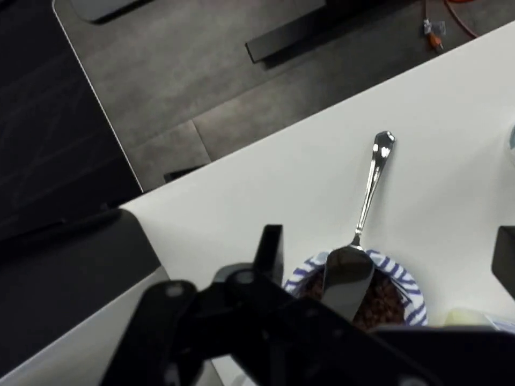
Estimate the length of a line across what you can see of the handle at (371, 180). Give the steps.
Physical size ≈ 12.4 cm
Edges: (352, 244), (387, 131)
Size in the image = √((387 - 352)² + (244 - 131)²) = 118 px
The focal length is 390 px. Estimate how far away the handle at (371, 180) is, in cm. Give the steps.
Distance from the camera = focal length × physical size / size in the image = 390 × 12.4 / 118 = 41.0 cm
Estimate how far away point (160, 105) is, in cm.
135.8
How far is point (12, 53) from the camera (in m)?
1.387
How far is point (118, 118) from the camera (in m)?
1.385
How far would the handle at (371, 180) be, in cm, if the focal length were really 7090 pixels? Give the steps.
Distance from the camera = focal length × physical size / size in the image = 7090 × 12.4 / 118 = 745.1 cm
